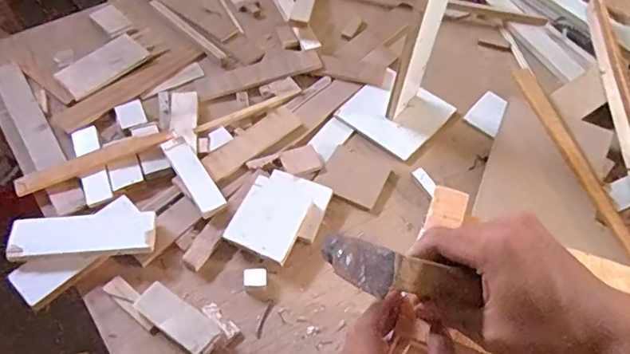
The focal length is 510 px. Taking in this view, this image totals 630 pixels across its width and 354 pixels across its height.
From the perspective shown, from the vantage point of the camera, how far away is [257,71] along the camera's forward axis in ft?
3.112

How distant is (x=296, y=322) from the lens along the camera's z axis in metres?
0.684

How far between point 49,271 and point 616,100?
93.8 centimetres

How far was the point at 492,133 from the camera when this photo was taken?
87.3 centimetres

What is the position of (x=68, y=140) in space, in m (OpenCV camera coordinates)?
(-0.408, -0.060, 0.843)

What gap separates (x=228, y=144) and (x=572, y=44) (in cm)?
70.6

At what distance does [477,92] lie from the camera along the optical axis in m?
0.954

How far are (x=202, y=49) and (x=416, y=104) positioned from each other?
417 mm

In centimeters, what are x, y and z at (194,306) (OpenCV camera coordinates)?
(-16.2, 17.4, 68.4)

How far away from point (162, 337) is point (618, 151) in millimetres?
769

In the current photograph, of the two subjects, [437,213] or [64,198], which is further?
[64,198]

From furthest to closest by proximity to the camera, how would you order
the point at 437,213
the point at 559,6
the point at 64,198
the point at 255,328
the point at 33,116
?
the point at 559,6, the point at 33,116, the point at 64,198, the point at 255,328, the point at 437,213

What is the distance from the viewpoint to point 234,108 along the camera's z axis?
0.889 meters

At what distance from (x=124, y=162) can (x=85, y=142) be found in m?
0.078

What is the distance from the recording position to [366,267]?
0.998 feet

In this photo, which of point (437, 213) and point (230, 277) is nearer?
point (437, 213)

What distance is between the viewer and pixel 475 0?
3.403 feet

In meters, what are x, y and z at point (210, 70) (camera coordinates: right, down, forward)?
(-0.194, -0.198, 0.951)

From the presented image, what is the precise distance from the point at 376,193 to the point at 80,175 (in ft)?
1.511

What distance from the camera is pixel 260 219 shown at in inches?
29.17

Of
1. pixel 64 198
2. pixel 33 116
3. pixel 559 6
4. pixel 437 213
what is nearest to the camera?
pixel 437 213

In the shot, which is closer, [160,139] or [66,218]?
[66,218]

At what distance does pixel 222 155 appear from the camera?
82.4cm
